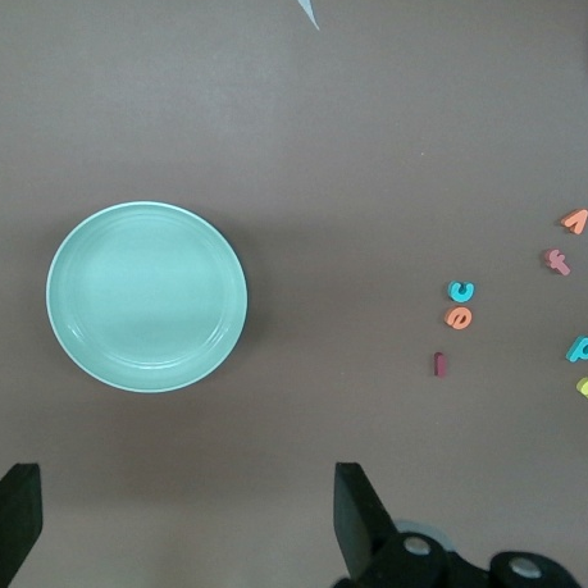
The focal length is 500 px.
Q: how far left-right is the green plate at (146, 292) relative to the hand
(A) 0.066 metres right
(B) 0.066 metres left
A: B
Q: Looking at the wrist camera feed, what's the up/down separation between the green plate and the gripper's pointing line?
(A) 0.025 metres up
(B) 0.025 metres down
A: A
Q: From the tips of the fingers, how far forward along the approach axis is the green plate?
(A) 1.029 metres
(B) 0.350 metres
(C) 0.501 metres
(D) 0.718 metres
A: B
